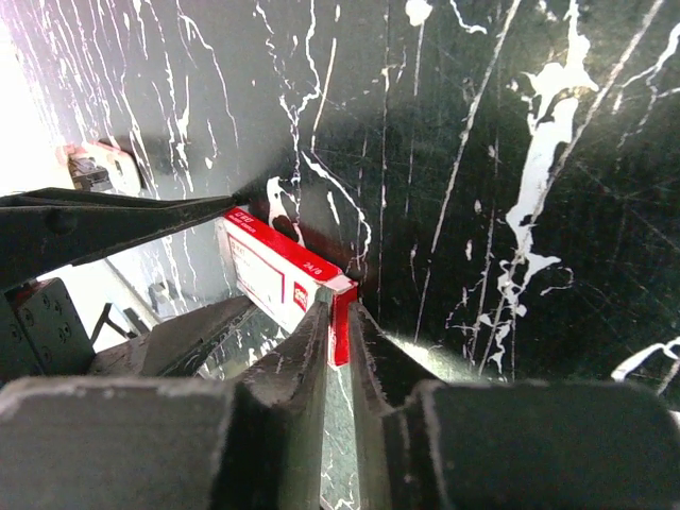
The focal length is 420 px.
Work out how far point 368,334 is from the camera's viewpoint. Report lengths in millimetres. Return JSON. -> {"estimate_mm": 115}
Which sits in front relative to the camera, point 66,28 or point 655,223? Return JSON. -> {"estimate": "point 655,223"}
How far does the camera sit from point 91,309 (millimetres)? Return JSON. -> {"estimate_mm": 670}
What depth would a depth sensor at the camera report for point 649,179 (millimetres)? Return JSON. -> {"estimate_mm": 71}
